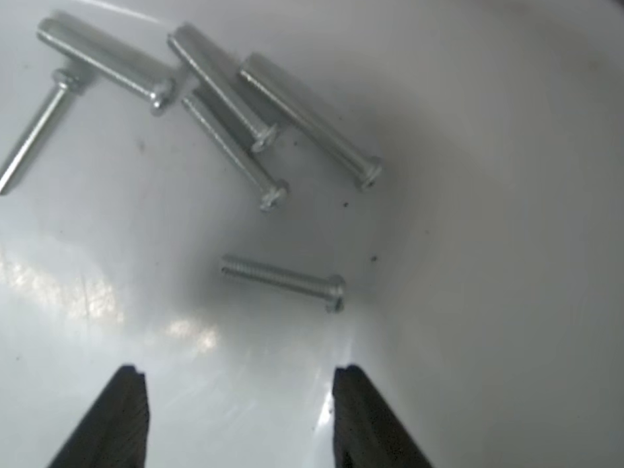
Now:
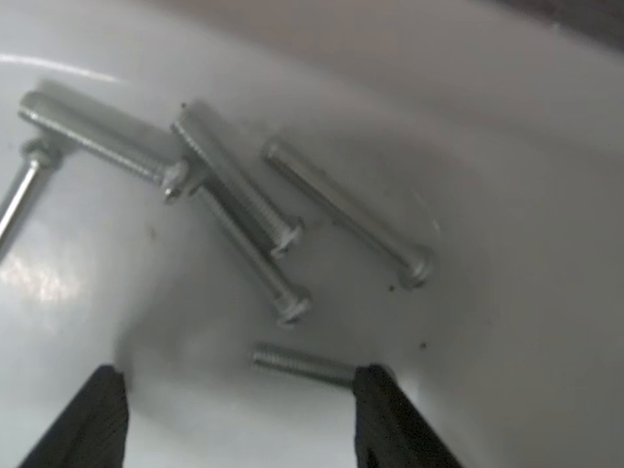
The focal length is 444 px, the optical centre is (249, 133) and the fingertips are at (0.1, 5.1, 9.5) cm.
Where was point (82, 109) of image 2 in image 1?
[89, 36]
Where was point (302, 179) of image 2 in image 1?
[274, 95]
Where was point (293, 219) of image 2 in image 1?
[269, 121]
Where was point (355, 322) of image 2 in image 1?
[317, 232]
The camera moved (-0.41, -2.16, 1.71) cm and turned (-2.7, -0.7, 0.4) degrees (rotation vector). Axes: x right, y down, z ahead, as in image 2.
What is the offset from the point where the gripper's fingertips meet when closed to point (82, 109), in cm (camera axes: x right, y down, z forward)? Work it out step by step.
Match in image 1: (89, 36)
Lens distortion: small
Without the rotation = (89, 36) rotated by (2.7, 0.7, -0.4) degrees = (93, 15)
Parallax in y = 15 - 109 = -94 px
Pixels from centre = 15 - 133 = -118 px
Depth = (focal length × move down - pixels from centre × move ahead) / parallax = (444 × (-2.16) - (-118) × 1.71) / (-94) = (-959.04 - (-201.78)) / (-94) = -757.26 / (-94) = 8.1 cm
Right of the camera = (x - centre x) × depth / focal length = (82 - 249) × 8.1 / 444 = -3.0 cm
Down from the camera = (y - centre y) × depth / focal length = (109 - 133) × 8.1 / 444 = -0.4 cm
From the fingertips = (right, down, depth) - fingertips = (-3.0, -0.4, 8.1) - (0.1, 5.1, 9.5) = (-3.1, -5.5, -1.4) cm
Between the fingers? no
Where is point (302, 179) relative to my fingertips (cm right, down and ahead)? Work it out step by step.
Match in image 1: (274, 95)
Lens distortion: small
Without the rotation = (274, 95) rotated by (2.7, 0.7, -0.4) degrees = (279, 74)
Parallax in y = 74 - 179 = -105 px
Pixels from centre = 74 - 133 = -59 px
Depth = (focal length × move down - pixels from centre × move ahead) / parallax = (444 × (-2.16) - (-59) × 1.71) / (-105) = (-959.04 - (-100.89)) / (-105) = -858.15 / (-105) = 8.2 cm
Right of the camera = (x - centre x) × depth / focal length = (302 - 249) × 8.2 / 444 = 1.0 cm
Down from the camera = (y - centre y) × depth / focal length = (179 - 133) × 8.2 / 444 = 0.8 cm
From the fingertips = (right, down, depth) - fingertips = (1.0, 0.8, 8.2) - (0.1, 5.1, 9.5) = (0.9, -4.3, -1.3) cm
Between the fingers? no
